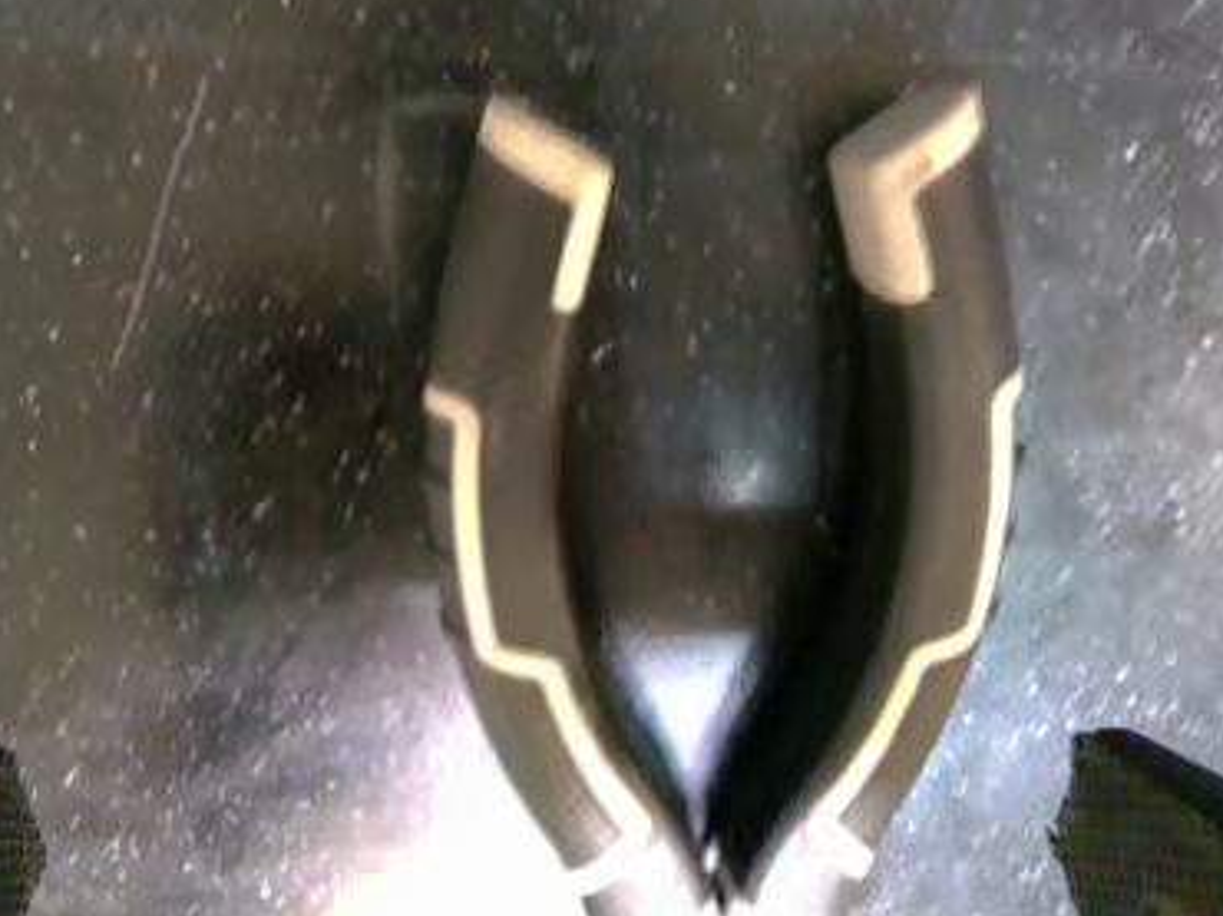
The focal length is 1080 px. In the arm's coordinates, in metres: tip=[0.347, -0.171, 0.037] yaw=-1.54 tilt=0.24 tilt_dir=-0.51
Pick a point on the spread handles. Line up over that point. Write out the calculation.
Spread handles: at (523, 530)
Spot straight below the gripper: (520, 750)
Offset right in the image ≈ 0.001 m
Offset up in the image ≈ 0.023 m
Image right, in the arm's axes = (cos(yaw), sin(yaw)) = (cos(-1.54), sin(-1.54)) = (0.031, -1.000)
Image up, in the arm's axes = (-sin(yaw), cos(yaw)) = (1.000, 0.031)
Move = offset right × image right + offset up × image up = 0.001 × (0.031, -1.000) + 0.023 × (1.000, 0.031) = (0.023, 0.000) m
New position = tip + move = (0.347, -0.171) + (0.023, 0.000) = (0.370, -0.171) m
Distance to move = √(0.023² + 0.000²) = 0.023 m
Lined up before the move (within 0.02 m)? 0.023 ≥ 0.02, so no
